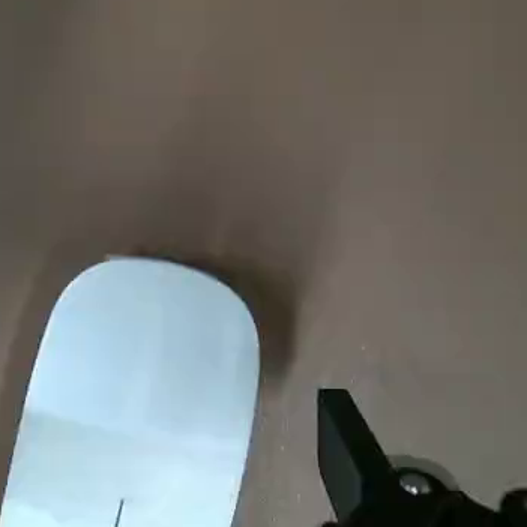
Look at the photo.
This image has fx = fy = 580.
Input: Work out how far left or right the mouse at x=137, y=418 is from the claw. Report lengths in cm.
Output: For the fingers to line up with the mouse at x=137, y=418, the hand should shift 0.3 cm left.
